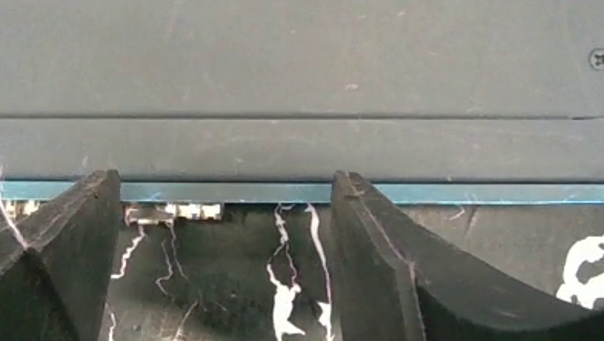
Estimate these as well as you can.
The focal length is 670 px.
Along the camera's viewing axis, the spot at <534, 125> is 7 inches out.
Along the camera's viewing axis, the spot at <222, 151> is 7 inches out.
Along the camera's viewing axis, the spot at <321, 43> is 7 inches out.
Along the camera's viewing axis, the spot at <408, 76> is 7 inches out.
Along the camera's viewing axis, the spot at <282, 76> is 7 inches out.
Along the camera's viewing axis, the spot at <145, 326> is 8 inches out.
